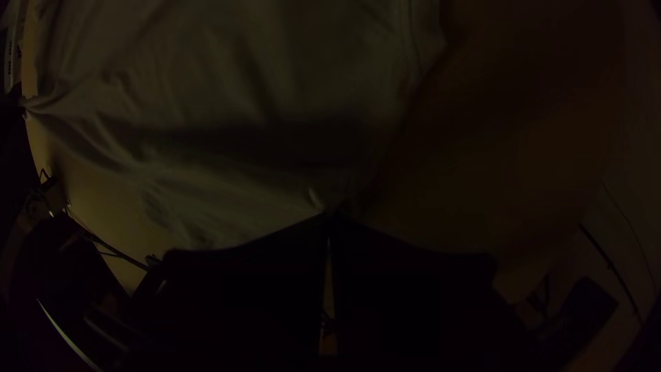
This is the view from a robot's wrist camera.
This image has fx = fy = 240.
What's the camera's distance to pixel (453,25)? 12.0 centimetres or so.
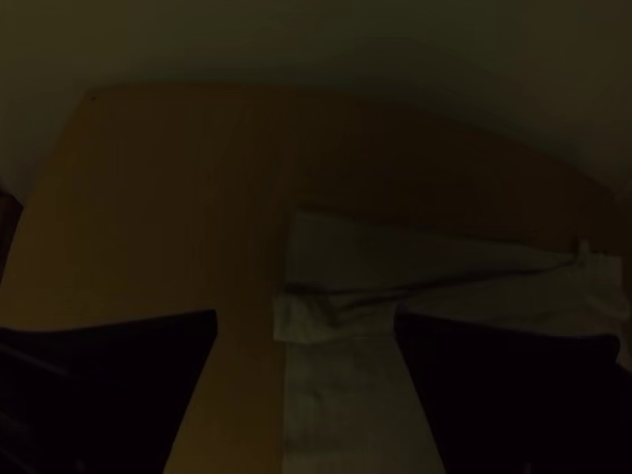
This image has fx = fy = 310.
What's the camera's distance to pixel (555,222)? 38.6 centimetres or so.
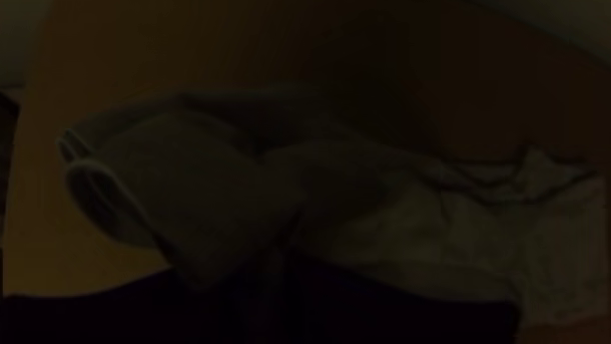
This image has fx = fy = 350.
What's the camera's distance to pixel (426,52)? 33.7 centimetres or so.
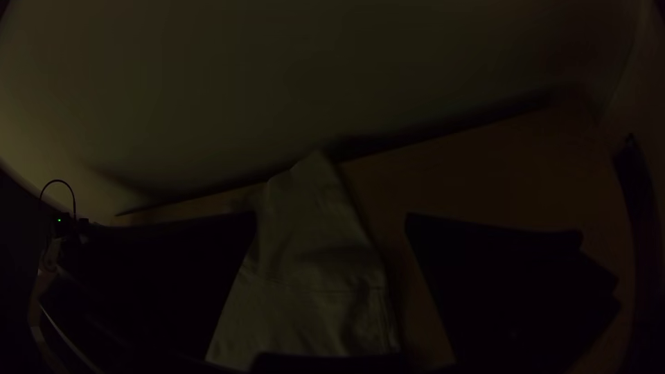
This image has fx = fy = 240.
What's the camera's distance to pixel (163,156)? 29.4 centimetres or so.
